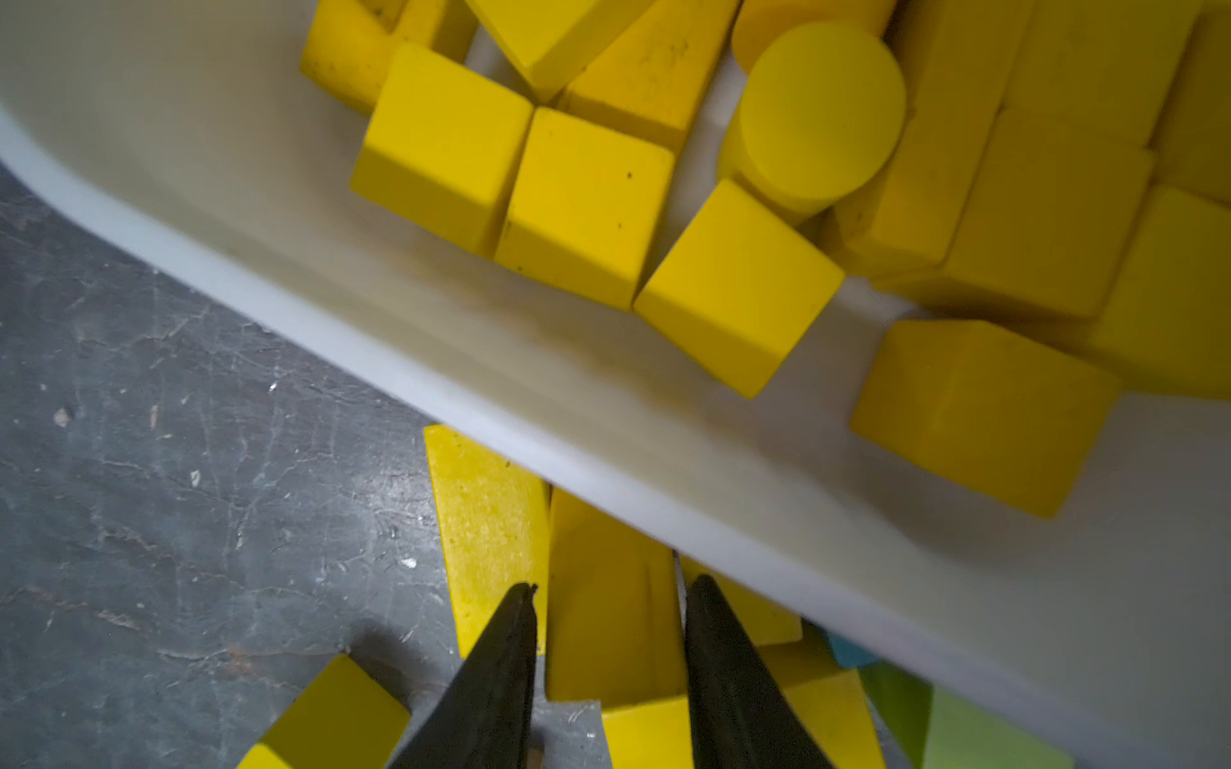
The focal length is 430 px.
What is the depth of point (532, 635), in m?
0.082
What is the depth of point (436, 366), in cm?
5.7
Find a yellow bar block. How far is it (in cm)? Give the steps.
Position in the image: (604, 647)
Endpoints: (551, 597), (678, 601)
Apparent span = sqrt((678 - 551)**2 + (601 - 597)**2) = 127 px
Real span ~ 2.7 cm
Depth = focal length * real span / apparent span = 430 * 2.7 / 127 = 9.1 cm
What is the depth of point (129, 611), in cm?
13.8
